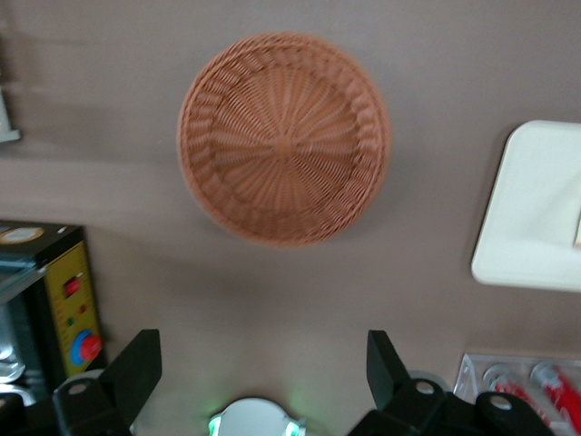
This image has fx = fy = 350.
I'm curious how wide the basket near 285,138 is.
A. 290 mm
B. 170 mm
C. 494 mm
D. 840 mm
A
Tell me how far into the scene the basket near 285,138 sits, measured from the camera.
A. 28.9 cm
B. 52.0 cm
B
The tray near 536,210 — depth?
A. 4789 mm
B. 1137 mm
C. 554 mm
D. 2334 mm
C
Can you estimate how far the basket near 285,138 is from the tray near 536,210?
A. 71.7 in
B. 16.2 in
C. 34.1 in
B
